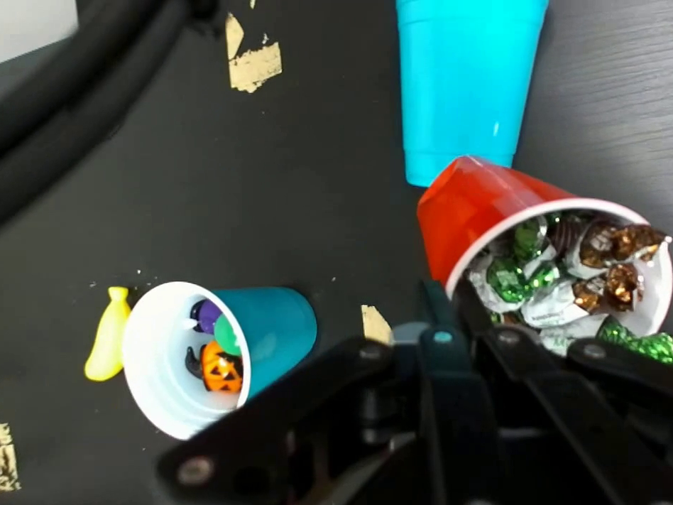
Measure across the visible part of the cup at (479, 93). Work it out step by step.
Physical size ~ 7.3 cm
Opposite edges: (402, 93), (527, 93)
Size in pixels = 527 - 402 = 125 px
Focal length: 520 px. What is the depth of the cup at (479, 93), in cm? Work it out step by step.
Distance = focal length * physical size / size in pixels = 520 * 7.3 / 125 = 30.4 cm
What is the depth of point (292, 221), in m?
0.419
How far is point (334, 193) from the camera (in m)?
0.402
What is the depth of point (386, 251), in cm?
38.9
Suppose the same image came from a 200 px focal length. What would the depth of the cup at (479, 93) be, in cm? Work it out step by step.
Distance = focal length * physical size / size in pixels = 200 * 7.3 / 125 = 11.7 cm
